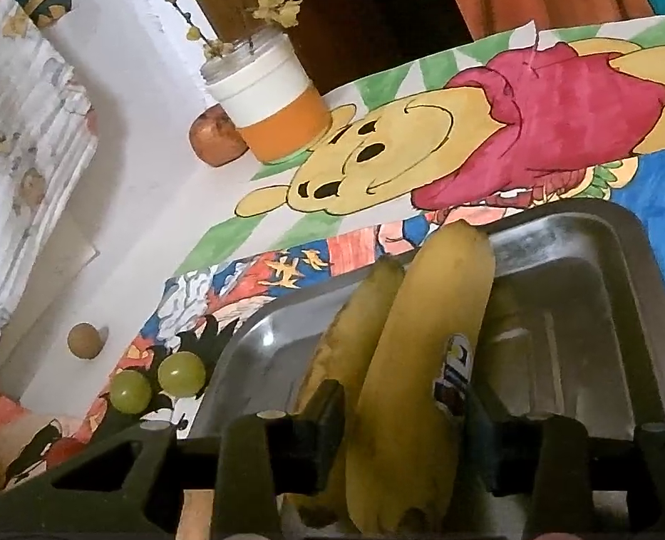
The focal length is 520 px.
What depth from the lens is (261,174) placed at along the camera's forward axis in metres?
0.465

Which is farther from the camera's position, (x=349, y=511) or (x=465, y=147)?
(x=465, y=147)

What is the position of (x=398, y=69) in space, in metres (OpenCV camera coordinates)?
(0.057, -0.184, 0.464)

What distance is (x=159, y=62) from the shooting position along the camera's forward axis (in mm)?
535

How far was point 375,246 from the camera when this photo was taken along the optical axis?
0.270 meters

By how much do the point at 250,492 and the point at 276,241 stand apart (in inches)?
11.20

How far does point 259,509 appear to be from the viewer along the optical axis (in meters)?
0.066

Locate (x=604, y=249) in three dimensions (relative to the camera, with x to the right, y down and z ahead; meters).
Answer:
(0.099, -0.007, 0.178)

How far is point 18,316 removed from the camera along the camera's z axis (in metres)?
0.398

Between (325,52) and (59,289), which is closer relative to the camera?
(59,289)

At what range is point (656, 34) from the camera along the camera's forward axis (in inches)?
12.13

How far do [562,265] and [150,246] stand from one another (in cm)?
38.1

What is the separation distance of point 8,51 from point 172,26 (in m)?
0.207

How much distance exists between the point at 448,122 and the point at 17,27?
0.377 metres

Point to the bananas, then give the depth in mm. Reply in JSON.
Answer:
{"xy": [419, 345], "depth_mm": 167}

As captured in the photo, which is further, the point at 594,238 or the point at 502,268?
the point at 502,268

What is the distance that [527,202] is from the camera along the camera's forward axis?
22.2 cm

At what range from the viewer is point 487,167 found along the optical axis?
28.7 cm
